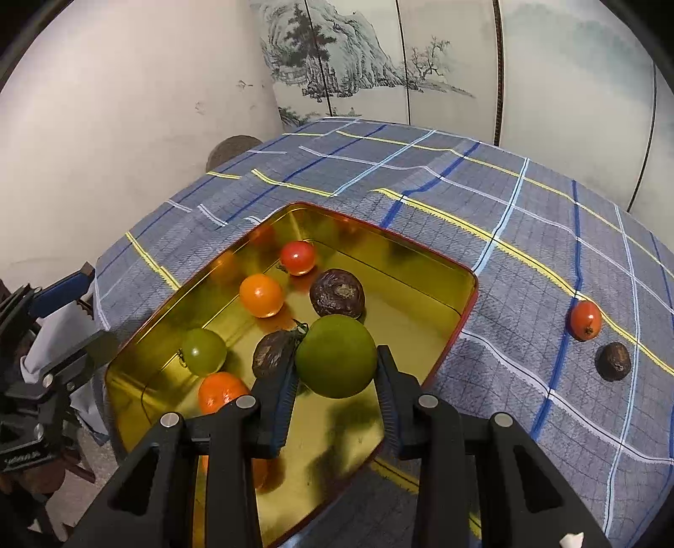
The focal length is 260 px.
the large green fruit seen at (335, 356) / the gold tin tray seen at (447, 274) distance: 11 cm.
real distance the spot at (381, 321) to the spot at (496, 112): 80 cm.
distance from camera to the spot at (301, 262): 22 cm.
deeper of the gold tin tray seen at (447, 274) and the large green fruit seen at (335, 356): The gold tin tray.
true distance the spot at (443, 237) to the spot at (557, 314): 13 cm.
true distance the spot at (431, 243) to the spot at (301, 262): 12 cm.
